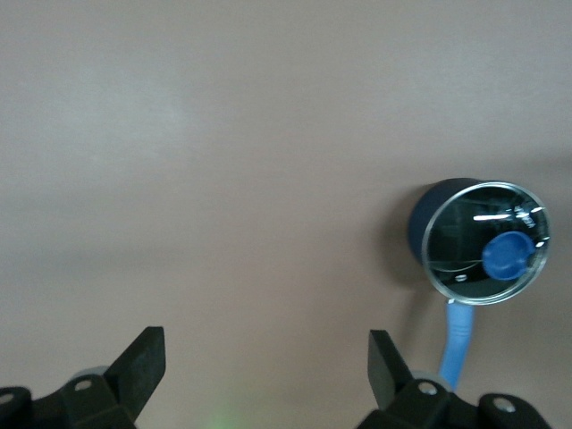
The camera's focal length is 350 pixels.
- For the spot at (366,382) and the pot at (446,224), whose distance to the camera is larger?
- the spot at (366,382)
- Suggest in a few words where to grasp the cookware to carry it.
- By its long handle
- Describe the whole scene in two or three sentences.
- A small dark blue pan with a glass lid, a blue knob and a blue handle sits on a plain, pale, slightly shiny surface. It is on the right side of the view, and the rest of the surface is mostly empty. Two black gripper fingers reach in from the bottom edge.
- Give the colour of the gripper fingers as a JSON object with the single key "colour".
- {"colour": "black"}
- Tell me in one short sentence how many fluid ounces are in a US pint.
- There are 16 US fluid ounces in a US pint.
